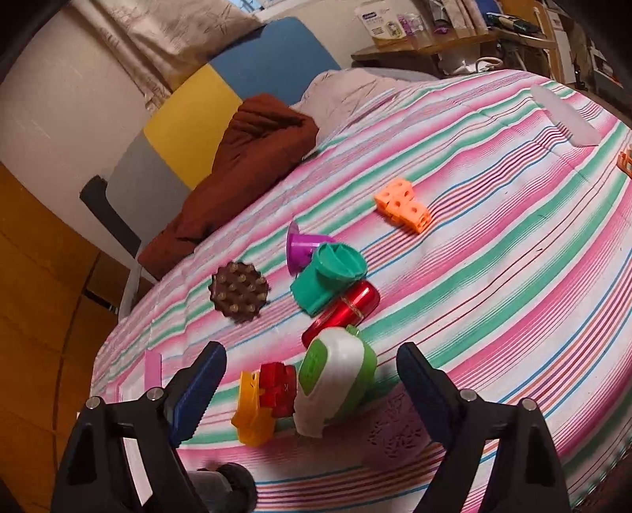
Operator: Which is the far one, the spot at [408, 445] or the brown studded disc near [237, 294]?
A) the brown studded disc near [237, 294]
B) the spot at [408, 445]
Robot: A
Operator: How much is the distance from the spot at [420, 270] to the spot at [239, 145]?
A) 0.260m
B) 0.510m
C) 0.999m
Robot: B
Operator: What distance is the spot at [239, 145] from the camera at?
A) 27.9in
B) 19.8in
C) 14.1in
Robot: B
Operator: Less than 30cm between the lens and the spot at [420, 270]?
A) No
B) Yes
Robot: B
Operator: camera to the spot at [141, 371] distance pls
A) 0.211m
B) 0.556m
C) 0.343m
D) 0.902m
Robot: C
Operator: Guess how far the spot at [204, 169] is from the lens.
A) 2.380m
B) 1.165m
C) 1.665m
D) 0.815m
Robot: D
